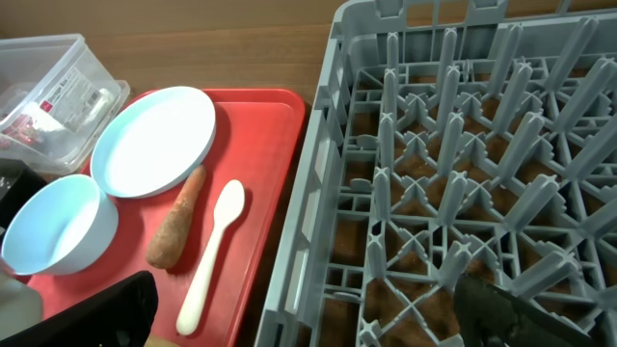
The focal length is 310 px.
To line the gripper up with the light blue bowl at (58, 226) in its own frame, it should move 30.7 cm left and 14.9 cm down.
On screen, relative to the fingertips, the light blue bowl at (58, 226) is higher.
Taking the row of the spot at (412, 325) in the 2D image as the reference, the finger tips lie above it.
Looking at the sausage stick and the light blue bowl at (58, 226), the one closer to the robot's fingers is the sausage stick.
